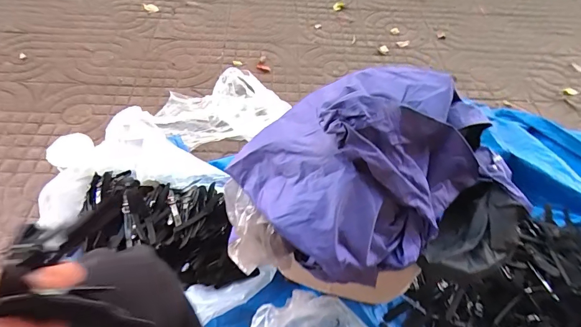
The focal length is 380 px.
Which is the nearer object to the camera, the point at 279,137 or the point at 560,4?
the point at 279,137

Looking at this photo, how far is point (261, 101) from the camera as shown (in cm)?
103.8

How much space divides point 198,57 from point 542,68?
1.221m

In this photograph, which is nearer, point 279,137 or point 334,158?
point 334,158

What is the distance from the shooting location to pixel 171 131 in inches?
40.40

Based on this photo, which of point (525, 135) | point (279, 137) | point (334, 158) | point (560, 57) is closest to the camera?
point (334, 158)

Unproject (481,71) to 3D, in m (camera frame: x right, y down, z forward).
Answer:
(0.670, -0.323, 1.319)

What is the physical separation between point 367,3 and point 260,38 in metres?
0.550

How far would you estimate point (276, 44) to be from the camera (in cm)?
129.6

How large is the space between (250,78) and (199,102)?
175 millimetres

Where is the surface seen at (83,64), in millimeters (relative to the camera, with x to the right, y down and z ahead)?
(-650, -311, 1176)

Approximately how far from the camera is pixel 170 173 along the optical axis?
0.855m

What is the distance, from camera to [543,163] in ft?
3.163

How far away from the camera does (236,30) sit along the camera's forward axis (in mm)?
1348

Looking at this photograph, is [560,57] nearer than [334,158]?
No

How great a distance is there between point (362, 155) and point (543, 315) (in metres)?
0.547

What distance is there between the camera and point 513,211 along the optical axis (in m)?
0.551

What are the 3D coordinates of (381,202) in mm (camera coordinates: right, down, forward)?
(115, 50, 477)

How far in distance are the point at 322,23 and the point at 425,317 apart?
1.090m

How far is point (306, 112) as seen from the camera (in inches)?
22.04

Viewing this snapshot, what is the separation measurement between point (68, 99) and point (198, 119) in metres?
0.381

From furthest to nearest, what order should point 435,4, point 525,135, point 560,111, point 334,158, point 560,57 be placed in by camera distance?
point 435,4, point 560,57, point 560,111, point 525,135, point 334,158

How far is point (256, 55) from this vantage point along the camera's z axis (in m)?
1.270
